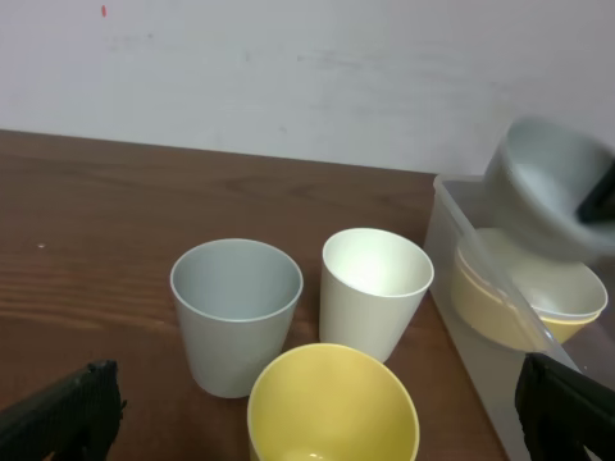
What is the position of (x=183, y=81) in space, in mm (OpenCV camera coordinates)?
(-161, -194, 541)

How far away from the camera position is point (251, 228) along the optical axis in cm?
44.7

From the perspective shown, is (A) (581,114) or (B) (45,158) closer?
(B) (45,158)

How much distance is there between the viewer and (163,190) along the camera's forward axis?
0.488 metres

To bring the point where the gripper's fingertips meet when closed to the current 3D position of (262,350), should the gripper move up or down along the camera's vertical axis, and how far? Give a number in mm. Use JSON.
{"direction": "down", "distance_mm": 36}

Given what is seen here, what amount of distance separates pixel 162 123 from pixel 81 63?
0.118 m

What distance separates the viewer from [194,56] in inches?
20.65

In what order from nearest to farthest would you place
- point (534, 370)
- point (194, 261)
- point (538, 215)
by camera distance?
point (534, 370) < point (194, 261) < point (538, 215)

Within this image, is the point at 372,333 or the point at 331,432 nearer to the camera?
the point at 331,432

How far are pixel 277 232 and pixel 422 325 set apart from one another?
0.584 ft

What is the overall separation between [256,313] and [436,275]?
169 millimetres

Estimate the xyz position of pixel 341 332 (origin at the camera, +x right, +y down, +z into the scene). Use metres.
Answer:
(0.023, 0.069, 0.282)

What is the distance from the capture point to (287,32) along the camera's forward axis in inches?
20.16

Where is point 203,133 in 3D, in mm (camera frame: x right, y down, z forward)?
(-146, -135, 581)

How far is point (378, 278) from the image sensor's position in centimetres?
32.2

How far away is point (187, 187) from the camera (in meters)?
0.501

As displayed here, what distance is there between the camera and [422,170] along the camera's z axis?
62.2 centimetres

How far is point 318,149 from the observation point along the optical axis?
598 mm

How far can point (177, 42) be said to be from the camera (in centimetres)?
51.6

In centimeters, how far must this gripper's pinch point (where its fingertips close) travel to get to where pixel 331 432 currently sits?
15.8

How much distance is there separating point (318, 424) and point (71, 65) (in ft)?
1.744

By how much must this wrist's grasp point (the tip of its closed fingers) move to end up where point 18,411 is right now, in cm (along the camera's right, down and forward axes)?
(-4.8, -0.4, -2.7)

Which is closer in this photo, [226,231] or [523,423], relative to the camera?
[523,423]

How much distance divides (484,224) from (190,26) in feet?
1.347

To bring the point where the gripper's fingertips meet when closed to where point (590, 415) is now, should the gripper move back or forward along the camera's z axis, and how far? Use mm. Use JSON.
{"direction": "back", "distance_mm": 33}

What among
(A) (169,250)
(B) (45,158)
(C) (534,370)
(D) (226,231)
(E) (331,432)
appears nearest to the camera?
(C) (534,370)

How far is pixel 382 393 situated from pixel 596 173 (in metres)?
0.254
